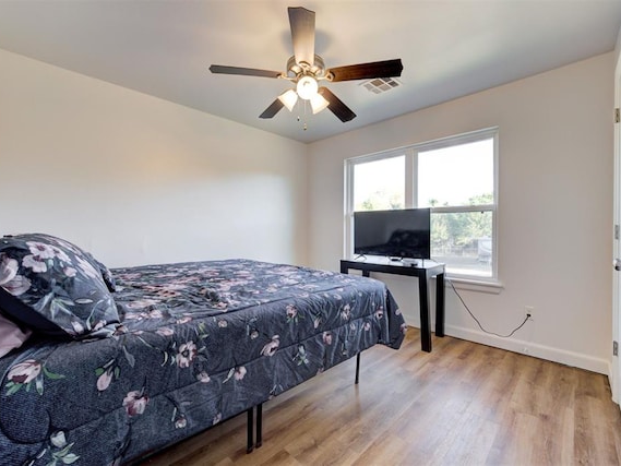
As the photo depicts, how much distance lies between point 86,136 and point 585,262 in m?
4.36

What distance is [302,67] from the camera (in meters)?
1.97

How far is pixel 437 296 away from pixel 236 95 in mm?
2940

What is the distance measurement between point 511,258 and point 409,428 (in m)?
1.93

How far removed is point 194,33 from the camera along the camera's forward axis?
204cm

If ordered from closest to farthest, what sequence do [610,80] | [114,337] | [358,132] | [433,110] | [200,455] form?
[114,337] < [200,455] < [610,80] < [433,110] < [358,132]

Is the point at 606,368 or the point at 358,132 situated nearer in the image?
the point at 606,368

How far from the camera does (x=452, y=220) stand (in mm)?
3275

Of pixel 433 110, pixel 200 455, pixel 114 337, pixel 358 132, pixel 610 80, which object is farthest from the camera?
pixel 358 132

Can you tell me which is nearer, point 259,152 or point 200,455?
point 200,455

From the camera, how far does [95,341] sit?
3.01 ft

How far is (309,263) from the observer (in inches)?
183

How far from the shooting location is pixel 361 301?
193 centimetres

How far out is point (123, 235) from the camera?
282 cm

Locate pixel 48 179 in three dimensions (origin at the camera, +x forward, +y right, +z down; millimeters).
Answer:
(2397, -2209, -450)

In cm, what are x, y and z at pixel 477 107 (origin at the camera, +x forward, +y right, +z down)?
(302, 165, -125)

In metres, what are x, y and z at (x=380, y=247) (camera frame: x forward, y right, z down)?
(3.44, 0.79, 0.16)

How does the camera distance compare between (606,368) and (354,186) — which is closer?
(606,368)

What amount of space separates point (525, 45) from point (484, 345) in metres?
2.55

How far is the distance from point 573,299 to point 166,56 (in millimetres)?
3838

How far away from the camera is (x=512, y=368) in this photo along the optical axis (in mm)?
2454

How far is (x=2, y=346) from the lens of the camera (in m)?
0.79

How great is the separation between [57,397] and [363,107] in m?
3.37
